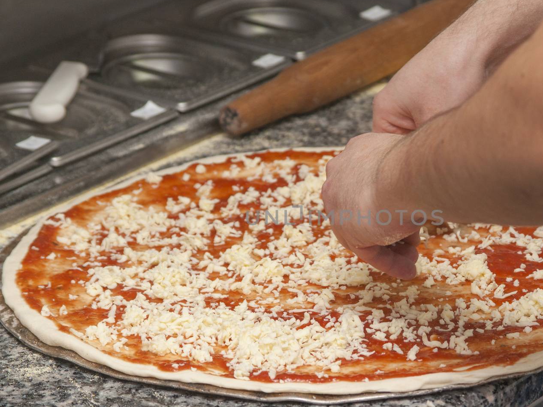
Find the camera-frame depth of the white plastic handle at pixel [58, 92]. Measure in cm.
176.2 cm
